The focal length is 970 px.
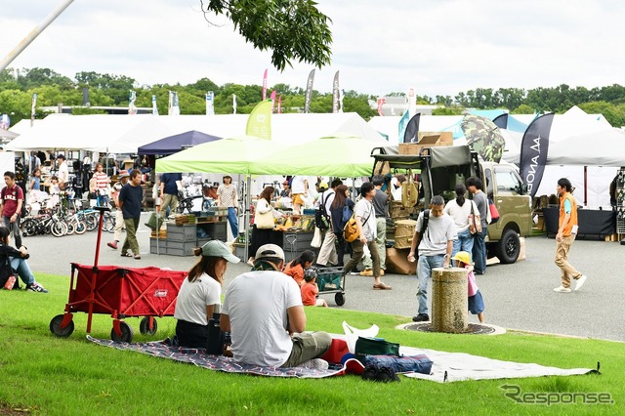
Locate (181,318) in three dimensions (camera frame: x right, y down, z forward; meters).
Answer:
(-1.25, 1.05, 9.24)

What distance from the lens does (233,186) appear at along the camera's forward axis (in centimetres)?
2511

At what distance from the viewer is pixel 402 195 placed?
21141mm

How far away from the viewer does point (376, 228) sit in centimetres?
1888

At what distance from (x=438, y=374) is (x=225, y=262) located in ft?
7.35

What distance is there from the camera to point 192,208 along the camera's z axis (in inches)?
1359

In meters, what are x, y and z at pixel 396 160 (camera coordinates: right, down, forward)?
(1.77, -0.99, 20.41)

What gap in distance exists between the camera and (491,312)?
15.0 metres

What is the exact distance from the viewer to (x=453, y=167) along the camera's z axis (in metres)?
20.8

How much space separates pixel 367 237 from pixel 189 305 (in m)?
9.20

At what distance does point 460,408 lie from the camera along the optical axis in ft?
22.7

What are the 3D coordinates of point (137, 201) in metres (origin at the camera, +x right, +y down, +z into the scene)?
(-3.90, -0.14, 21.66)

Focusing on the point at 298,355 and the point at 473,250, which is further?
the point at 473,250

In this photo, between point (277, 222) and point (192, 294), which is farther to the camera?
point (277, 222)

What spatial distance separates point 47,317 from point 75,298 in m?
1.85

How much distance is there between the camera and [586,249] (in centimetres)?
2559

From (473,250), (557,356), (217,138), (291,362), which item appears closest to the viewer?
(291,362)

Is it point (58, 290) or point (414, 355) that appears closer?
point (414, 355)

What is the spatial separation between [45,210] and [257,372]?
21691 mm

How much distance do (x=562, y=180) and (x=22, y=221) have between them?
53.8ft

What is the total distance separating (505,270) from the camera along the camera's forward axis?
2077 centimetres

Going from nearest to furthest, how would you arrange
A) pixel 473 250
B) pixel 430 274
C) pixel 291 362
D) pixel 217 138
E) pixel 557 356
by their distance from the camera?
pixel 291 362 < pixel 557 356 < pixel 430 274 < pixel 473 250 < pixel 217 138

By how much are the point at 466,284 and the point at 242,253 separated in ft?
33.7
